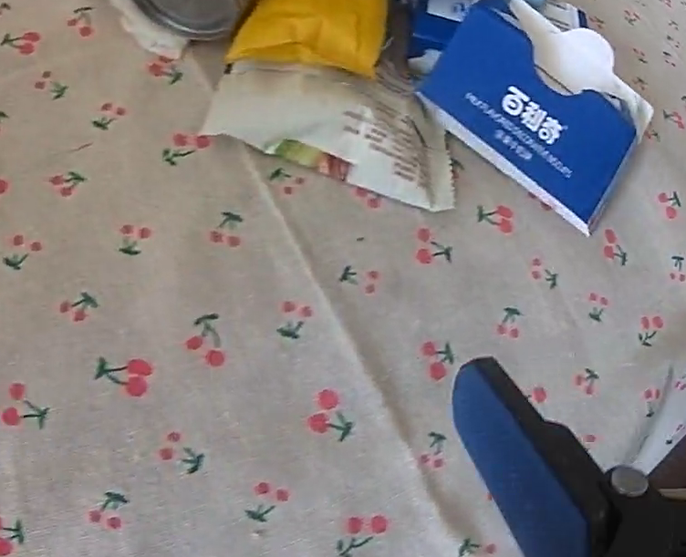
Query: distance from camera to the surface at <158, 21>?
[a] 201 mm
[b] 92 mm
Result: [a]
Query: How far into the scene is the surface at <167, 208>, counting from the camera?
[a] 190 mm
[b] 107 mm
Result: [a]
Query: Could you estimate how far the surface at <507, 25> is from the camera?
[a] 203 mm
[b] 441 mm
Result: [a]
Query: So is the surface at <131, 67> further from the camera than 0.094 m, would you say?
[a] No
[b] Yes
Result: [b]
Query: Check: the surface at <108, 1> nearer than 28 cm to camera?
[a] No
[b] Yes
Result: [b]
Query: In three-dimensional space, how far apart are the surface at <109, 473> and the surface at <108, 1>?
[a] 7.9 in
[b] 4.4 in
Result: [a]
